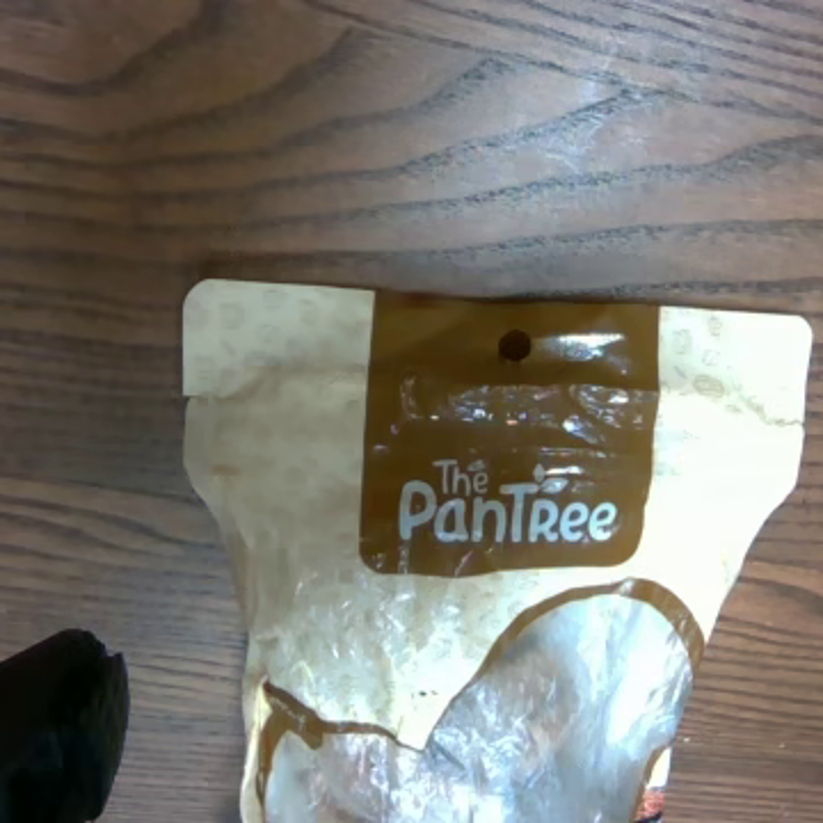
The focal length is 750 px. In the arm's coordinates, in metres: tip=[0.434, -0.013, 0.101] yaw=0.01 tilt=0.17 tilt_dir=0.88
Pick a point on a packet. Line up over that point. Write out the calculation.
Packet: at (492, 472)
Going straight down, the gripper lands at: (426, 447)
Error right in the picture ≈ 0.015 m
Error up in the picture ≈ -0.006 m
Picture right, in the arm's axes = (cos(yaw), sin(yaw)) = (cos(0.01), sin(0.01)) = (1.000, 0.010)
Picture up, in the arm's axes = (-sin(yaw), cos(yaw)) = (-0.010, 1.000)
Move = error right × picture right + error up × picture up = 0.015 × (1.000, 0.010) + (-0.006) × (-0.010, 1.000) = (0.015, -0.006) m
Goal = tip + move = (0.434, -0.013) + (0.015, -0.006) = (0.449, -0.019) m
Distance to move = √(0.015² + (-0.006)²) = 0.016 m
Lined up to begin with (within 0.02 m)? 0.016 < 0.02, so yes
